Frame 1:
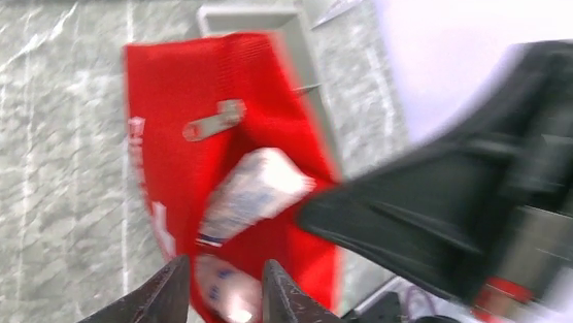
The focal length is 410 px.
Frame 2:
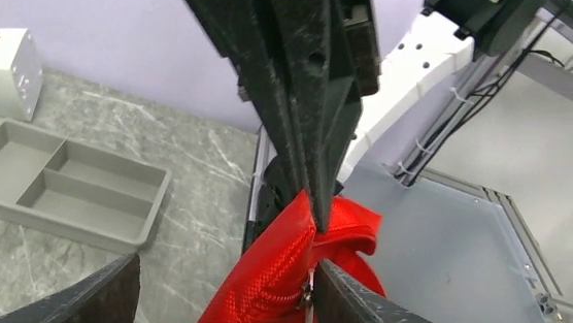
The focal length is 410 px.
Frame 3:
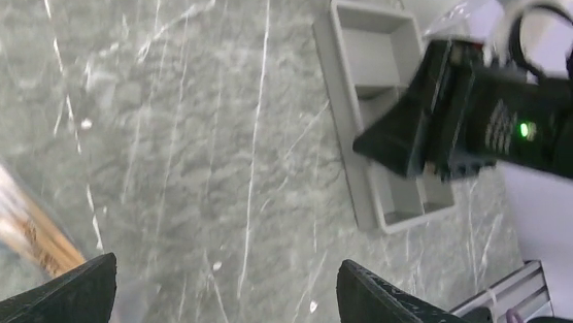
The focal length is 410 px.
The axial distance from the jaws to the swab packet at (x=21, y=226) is 6.2 centimeters.
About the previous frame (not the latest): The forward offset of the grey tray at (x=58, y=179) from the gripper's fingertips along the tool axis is 26.8 centimeters.
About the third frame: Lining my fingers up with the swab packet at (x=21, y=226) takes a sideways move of 12.3 centimeters left.
